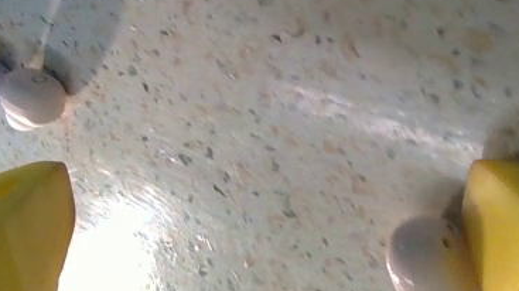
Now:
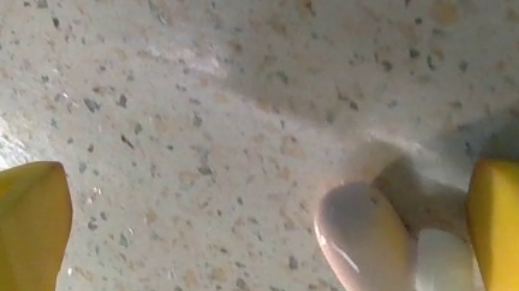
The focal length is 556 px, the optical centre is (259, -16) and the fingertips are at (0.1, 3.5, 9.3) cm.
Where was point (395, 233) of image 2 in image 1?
[466, 269]
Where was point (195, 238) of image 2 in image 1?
[292, 280]
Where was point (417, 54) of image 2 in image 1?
[461, 84]
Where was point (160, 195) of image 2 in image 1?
[255, 240]
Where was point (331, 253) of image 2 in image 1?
out of view
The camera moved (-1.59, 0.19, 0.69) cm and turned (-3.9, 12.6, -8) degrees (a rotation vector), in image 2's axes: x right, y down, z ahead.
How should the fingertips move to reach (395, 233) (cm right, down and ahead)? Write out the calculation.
In image 1: (466, 269)
Lens distortion: small
Without the rotation = (466, 269) rotated by (3.9, -12.6, 8) degrees = (296, 227)
Parallax in x = 296 - 395 = -99 px
Pixels from centre = 296 - 259 = 37 px
Depth = (focal length × move right - pixels from centre × move ahead) / parallax = (556 × (-1.59) - 37 × 0.69) / (-99) = (-884.04 - 25.53) / (-99) = -909.57 / (-99) = 9.2 cm
Right of the camera = (x - centre x) × depth / focal length = (395 - 259) × 9.2 / 556 = 2.3 cm
Down from the camera = (y - centre y) × depth / focal length = (233 - (-16)) × 9.2 / 556 = 4.1 cm
Offset = (right, down, depth) - fingertips = (2.3, 4.1, 9.2) - (0.1, 3.5, 9.3) = (2.2, 0.6, -0.1) cm
If I closed now, would that point be between the fingertips? maybe
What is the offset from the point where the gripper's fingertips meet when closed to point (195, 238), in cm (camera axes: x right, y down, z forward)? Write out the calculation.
In image 1: (292, 280)
Lens distortion: small
Without the rotation = (292, 280) rotated by (3.9, -12.6, 8) degrees = (132, 231)
Parallax in x = 132 - 195 = -63 px
Pixels from centre = 132 - 259 = -127 px
Depth = (focal length × move right - pixels from centre × move ahead) / parallax = (556 × (-1.59) - (-127) × 0.69) / (-63) = (-884.04 - (-87.63)) / (-63) = -796.41 / (-63) = 12.6 cm
Right of the camera = (x - centre x) × depth / focal length = (195 - 259) × 12.6 / 556 = -1.5 cm
Down from the camera = (y - centre y) × depth / focal length = (238 - (-16)) × 12.6 / 556 = 5.8 cm
Offset = (right, down, depth) - fingertips = (-1.5, 5.8, 12.6) - (0.1, 3.5, 9.3) = (-1.6, 2.3, 3.3) cm
If I closed now, would that point be between the fingertips? no
